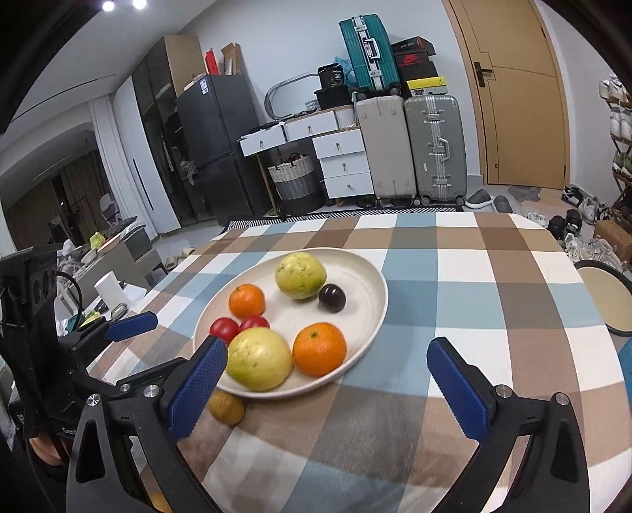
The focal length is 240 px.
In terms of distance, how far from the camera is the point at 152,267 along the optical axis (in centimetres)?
159.6

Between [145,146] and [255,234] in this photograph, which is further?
[145,146]

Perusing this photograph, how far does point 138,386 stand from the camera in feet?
0.32

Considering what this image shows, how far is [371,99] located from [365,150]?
15.42 inches

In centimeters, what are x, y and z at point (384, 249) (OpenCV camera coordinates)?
(7.7, -3.2, 31.7)

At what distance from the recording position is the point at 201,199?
2617mm

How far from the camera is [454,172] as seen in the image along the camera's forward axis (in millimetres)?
1395

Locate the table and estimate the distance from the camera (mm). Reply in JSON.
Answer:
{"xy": [474, 316], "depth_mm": 187}

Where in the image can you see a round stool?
(604, 300)

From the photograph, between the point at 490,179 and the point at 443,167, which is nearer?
the point at 443,167

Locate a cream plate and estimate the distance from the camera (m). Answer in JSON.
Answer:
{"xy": [367, 284], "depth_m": 0.246}

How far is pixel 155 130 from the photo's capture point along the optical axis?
7.163 ft

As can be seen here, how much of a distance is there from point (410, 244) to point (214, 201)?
8.496 feet

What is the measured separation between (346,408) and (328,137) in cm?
181.0

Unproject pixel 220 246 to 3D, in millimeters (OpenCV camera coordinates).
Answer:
(-233, -58, 490)

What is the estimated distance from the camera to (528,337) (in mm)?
147

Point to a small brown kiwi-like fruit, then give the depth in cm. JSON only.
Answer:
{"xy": [226, 409], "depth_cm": 14.5}

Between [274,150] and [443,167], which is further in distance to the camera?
[274,150]

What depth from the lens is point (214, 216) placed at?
269.7cm

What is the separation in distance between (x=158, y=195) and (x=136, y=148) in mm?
910

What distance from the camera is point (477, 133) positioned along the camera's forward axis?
5.333ft
